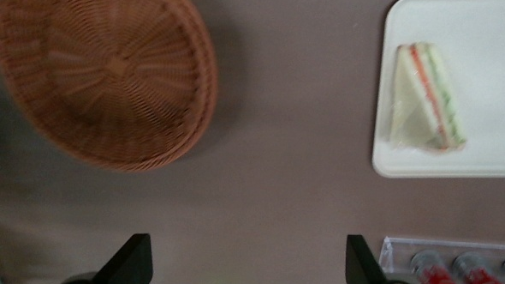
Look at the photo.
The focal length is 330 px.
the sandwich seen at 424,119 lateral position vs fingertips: 8 inches to the right
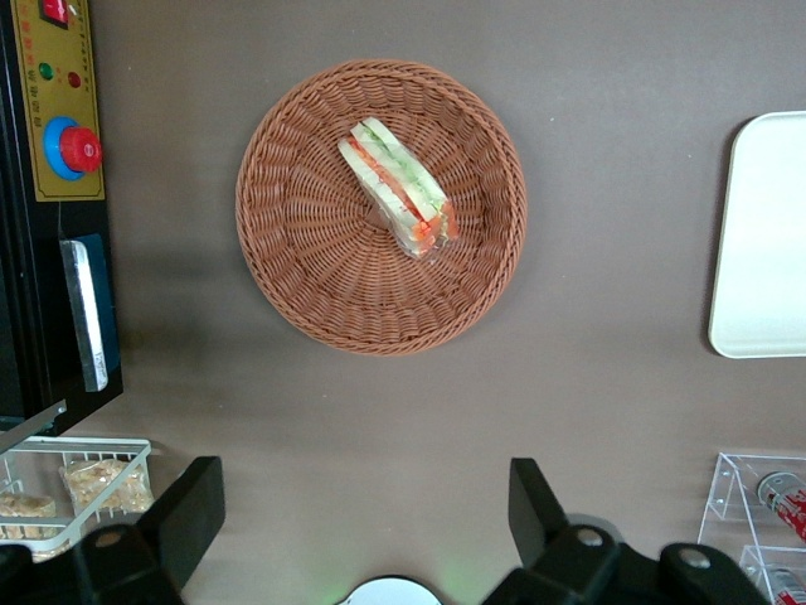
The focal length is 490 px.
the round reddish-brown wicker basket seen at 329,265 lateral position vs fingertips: 3 inches to the left
